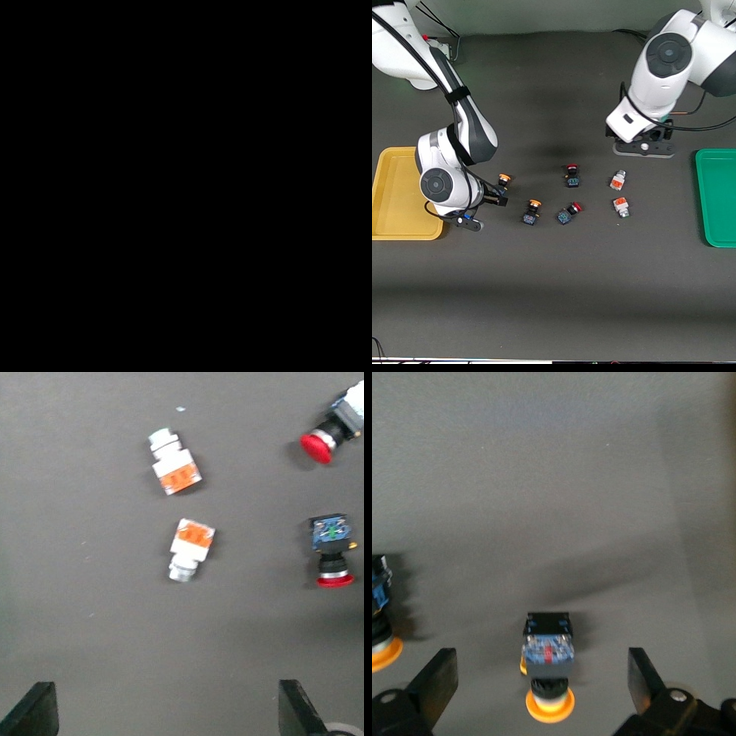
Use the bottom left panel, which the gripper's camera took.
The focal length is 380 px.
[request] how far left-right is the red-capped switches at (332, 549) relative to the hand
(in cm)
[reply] 15.4cm to the right, roughly.
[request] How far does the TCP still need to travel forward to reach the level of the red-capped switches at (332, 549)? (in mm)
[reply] 235mm forward.
